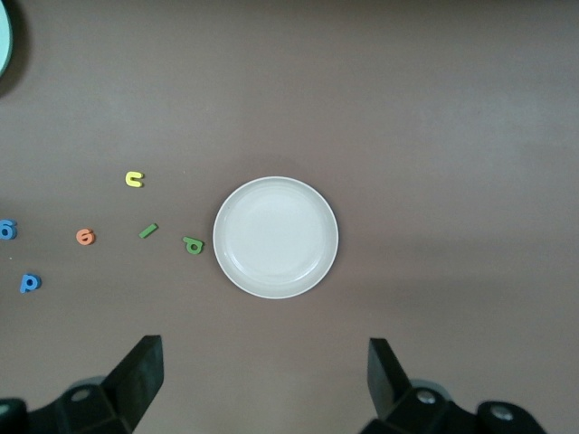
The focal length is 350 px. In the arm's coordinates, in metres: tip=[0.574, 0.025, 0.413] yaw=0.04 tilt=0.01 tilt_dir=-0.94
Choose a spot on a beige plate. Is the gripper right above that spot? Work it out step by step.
Beige plate: at (275, 237)
Where the gripper would land: (281, 223)
Gap right in the picture ≈ -0.010 m
Gap up in the picture ≈ -0.023 m
Picture right, in the arm's axes = (cos(yaw), sin(yaw)) = (cos(0.04), sin(0.04)) = (0.999, 0.040)
Picture up, in the arm's axes = (-sin(yaw), cos(yaw)) = (-0.040, 0.999)
Move = gap right × picture right + gap up × picture up = -0.010 × (0.999, 0.040) + (-0.023) × (-0.040, 0.999) = (-0.009, -0.023) m
Target = tip + move = (0.574, 0.025) + (-0.009, -0.023) = (0.565, 0.002) m
Length of the move = √((-0.009)² + (-0.023)²) = 0.025 m
Lined up (within 0.02 m)? 0.025 ≥ 0.02, so no
